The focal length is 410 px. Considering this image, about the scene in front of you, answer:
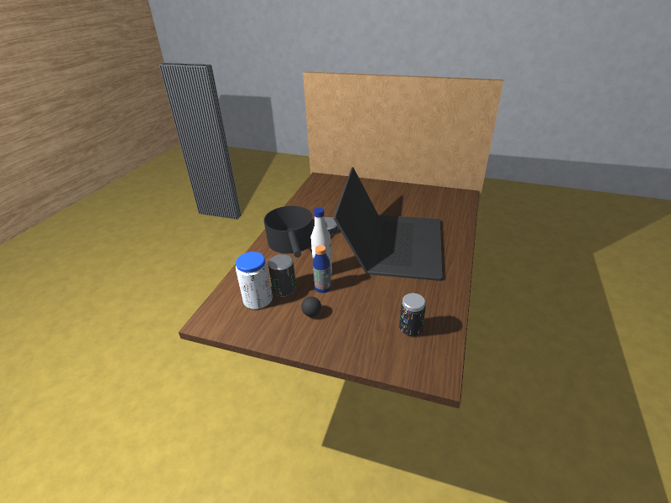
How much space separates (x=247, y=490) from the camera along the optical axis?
1552 mm

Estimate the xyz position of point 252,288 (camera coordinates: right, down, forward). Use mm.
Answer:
(-231, 104, 1140)

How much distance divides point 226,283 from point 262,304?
179 mm

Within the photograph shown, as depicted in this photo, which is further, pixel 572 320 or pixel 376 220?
pixel 572 320

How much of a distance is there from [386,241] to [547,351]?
1198mm

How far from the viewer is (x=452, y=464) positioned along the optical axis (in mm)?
1606

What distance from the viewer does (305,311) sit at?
3.710 ft

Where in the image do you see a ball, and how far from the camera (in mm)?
(311, 306), 1125 mm

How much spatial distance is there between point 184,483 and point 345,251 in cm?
111.0

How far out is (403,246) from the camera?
1.399 m

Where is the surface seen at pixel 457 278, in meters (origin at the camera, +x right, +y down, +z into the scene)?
(0.381, 0.085, 1.274)

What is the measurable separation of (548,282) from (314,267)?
6.075ft

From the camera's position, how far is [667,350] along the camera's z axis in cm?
202.3

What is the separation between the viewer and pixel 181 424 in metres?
1.784

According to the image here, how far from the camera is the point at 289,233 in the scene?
1341 millimetres

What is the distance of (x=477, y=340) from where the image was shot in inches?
83.10

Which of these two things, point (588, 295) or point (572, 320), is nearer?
point (572, 320)

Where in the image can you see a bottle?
[321, 270]

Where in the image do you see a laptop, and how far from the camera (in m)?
[388, 237], 1.447 m

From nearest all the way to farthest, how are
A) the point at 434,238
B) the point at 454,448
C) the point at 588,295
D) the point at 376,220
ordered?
the point at 434,238 → the point at 376,220 → the point at 454,448 → the point at 588,295

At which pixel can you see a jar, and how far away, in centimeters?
(253, 280), 112.3 centimeters
